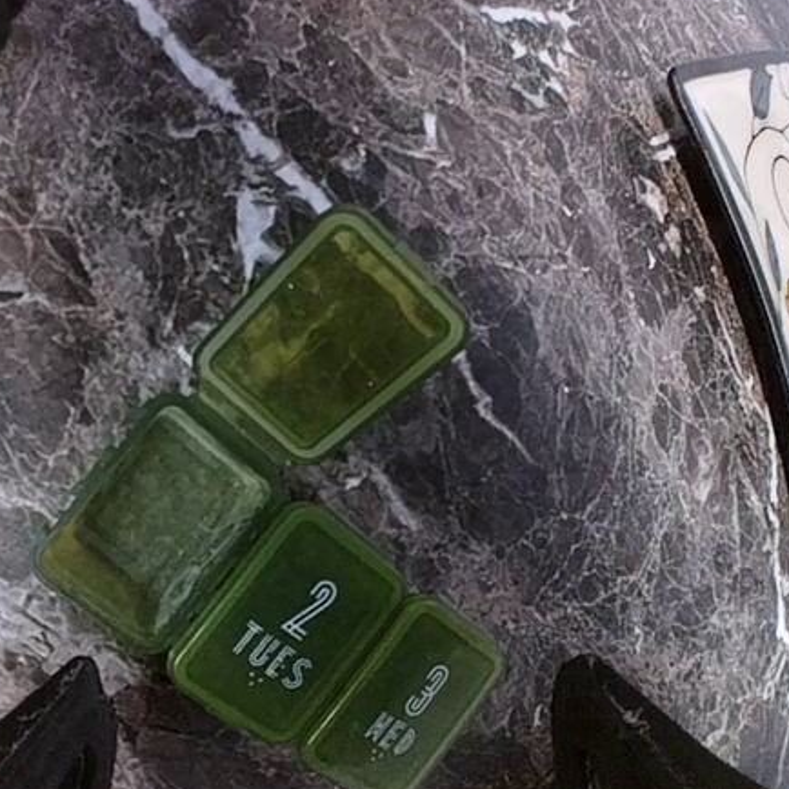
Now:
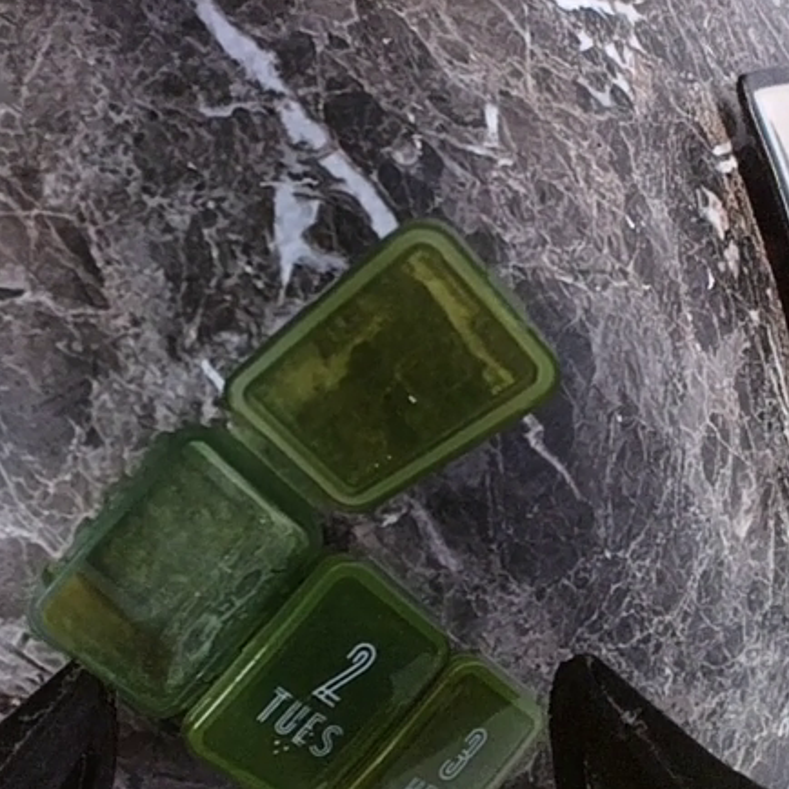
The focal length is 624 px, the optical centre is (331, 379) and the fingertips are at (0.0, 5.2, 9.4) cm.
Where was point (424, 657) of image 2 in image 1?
[382, 595]
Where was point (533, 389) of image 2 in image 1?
[447, 342]
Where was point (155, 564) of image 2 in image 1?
[143, 526]
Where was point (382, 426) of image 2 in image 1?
[330, 387]
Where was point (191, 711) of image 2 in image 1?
[175, 647]
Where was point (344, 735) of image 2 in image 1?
[313, 669]
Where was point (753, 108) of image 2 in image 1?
[683, 98]
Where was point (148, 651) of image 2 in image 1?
[138, 602]
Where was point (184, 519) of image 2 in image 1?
[167, 485]
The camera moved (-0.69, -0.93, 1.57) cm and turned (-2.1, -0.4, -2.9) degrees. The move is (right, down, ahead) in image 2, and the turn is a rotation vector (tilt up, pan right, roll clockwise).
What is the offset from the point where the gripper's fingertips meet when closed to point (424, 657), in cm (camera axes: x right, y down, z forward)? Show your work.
Same point in image 1: (382, 595)
Lens distortion: too large to triangulate
Depth ≈ 9.2 cm
Right of the camera ≈ 1.5 cm
Down from the camera ≈ 4.4 cm
Offset = (right, down, depth) - fingertips = (1.5, 4.4, 9.2) - (0.0, 5.2, 9.4) = (1.5, -0.8, -0.2) cm
Between the fingers? yes
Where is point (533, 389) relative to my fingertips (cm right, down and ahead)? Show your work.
Same point in image 1: (447, 342)
Lens distortion: small
With the camera's turn undone = (447, 342) rotated by (2.1, 0.4, 2.9) degrees = (454, 325)
Disparity in x = 454 - 533 = -79 px
Pixels from centre = 454 - 331 = 123 px
Depth = (focal length × move right - pixels from centre × move ahead) / disparity = (624 × (-0.69) - 123 × 1.57) / (-79) = (-430.56 - 193.11) / (-79) = -623.67 / (-79) = 7.9 cm
Right of the camera = (x - centre x) × depth / focal length = (533 - 331) × 7.9 / 624 = 2.6 cm
Down from the camera = (y - centre y) × depth / focal length = (389 - 379) × 7.9 / 624 = 0.1 cm
Offset = (right, down, depth) - fingertips = (2.6, 0.1, 7.9) - (0.0, 5.2, 9.4) = (2.6, -5.1, -1.5) cm
Between the fingers? no
